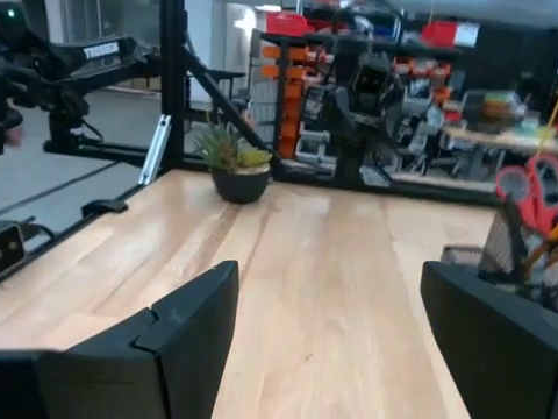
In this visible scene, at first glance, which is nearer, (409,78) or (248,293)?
(248,293)

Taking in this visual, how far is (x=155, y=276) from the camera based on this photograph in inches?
16.34

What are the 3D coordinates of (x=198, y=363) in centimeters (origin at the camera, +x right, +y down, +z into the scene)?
(-1.6, 3.1, 7.5)

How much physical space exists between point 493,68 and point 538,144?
108.13 inches

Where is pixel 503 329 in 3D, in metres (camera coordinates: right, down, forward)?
(0.042, 0.022, 0.067)

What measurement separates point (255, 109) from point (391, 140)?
2.434 m

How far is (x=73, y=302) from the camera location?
0.363 meters

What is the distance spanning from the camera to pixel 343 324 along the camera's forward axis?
1.208 feet

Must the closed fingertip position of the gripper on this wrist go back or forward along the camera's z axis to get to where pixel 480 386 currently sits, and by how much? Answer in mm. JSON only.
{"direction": "back", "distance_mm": 33}

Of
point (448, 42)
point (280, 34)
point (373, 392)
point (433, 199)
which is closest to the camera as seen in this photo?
point (373, 392)

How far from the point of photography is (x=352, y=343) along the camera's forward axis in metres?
0.344

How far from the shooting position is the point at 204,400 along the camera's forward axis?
80mm

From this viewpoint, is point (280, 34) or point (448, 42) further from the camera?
point (280, 34)

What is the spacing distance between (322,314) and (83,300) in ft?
0.769

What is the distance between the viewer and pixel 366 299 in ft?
1.347

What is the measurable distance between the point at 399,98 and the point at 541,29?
4.854m

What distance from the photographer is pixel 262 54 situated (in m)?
2.722

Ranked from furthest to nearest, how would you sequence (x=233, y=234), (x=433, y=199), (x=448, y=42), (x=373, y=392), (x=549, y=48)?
1. (x=549, y=48)
2. (x=448, y=42)
3. (x=433, y=199)
4. (x=233, y=234)
5. (x=373, y=392)

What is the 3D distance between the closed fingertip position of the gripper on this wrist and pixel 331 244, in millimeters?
422

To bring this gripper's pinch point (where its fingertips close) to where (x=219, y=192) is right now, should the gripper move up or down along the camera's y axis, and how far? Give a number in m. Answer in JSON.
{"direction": "up", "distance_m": 0.047}

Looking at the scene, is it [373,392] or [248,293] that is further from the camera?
[248,293]

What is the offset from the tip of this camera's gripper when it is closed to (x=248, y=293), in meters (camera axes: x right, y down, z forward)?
(-0.047, 0.071, 0.292)

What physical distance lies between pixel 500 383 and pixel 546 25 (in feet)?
18.528

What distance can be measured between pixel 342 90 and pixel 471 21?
4.997 meters

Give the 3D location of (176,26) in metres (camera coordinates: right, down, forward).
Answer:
(-0.185, -0.331, 0.682)

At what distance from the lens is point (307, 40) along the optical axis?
2.373 meters

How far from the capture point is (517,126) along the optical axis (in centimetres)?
255.0
